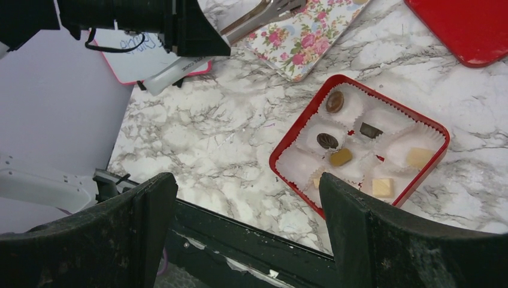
If you stood opposite the camera facing the lens, which side is the red lid at (467, 30) on, left or right? -> Left
If this photo were flipped left to right, which half would the red lid at (467, 30) appear in, left or right? -> Left
